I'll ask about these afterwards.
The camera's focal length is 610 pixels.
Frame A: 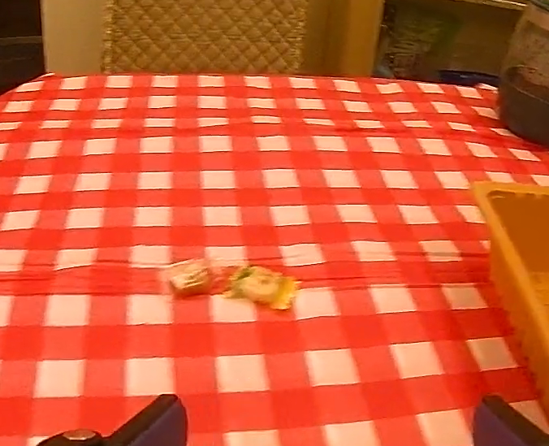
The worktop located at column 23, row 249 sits 42.6 centimeters from the camera.
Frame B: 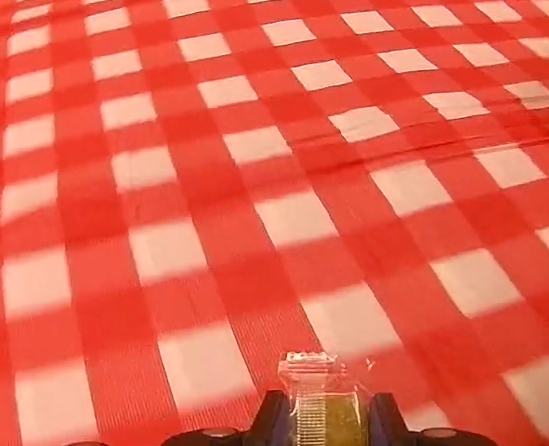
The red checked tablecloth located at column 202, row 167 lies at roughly 27.5 centimeters from the camera.
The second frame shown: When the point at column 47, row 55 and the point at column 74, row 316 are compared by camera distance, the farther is the point at column 47, row 55.
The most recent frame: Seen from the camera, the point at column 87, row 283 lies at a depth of 22.7 centimeters.
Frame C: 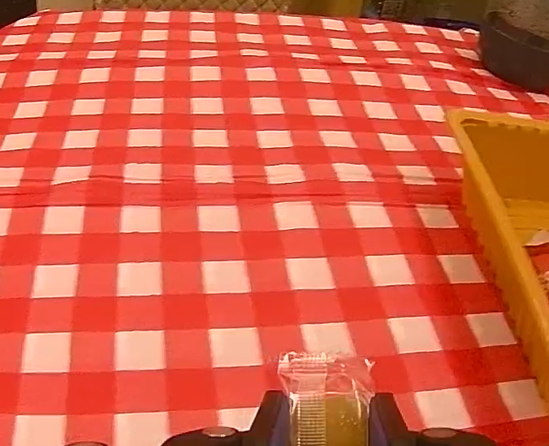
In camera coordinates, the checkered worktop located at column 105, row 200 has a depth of 42.3 centimeters.
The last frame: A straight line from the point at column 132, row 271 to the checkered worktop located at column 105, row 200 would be 7.2 centimeters long.
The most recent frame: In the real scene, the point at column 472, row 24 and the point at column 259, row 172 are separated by 125.9 centimeters, point to point.
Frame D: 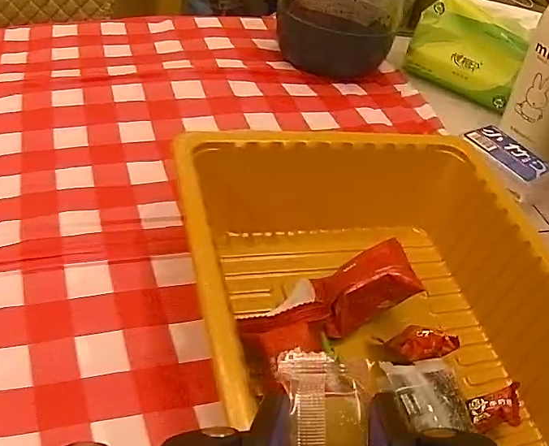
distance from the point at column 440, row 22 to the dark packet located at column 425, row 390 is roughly 46.2 centimeters
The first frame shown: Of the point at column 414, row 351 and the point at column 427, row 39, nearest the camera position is the point at column 414, row 351.
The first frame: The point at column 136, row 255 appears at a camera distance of 42.8 centimeters.
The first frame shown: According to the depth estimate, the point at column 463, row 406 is 33.7 centimeters from the camera.
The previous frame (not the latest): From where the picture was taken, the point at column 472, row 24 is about 150.1 centimeters away.
